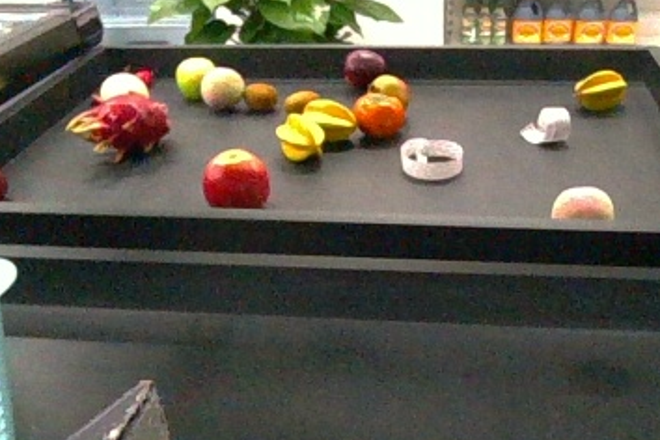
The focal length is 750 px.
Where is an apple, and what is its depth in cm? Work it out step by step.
Location: (233, 176)
Edges: (204, 178), (269, 178)
Size in pixels = 269 - 204 = 65 px
Real size ≈ 9.2 cm
Depth = focal length * real size / size in pixels = 750 * 9.2 / 65 = 106.2 cm
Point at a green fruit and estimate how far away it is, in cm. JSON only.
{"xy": [189, 75], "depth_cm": 147.5}
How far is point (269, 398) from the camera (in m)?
0.735
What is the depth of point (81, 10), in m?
1.596
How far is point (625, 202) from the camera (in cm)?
107.0
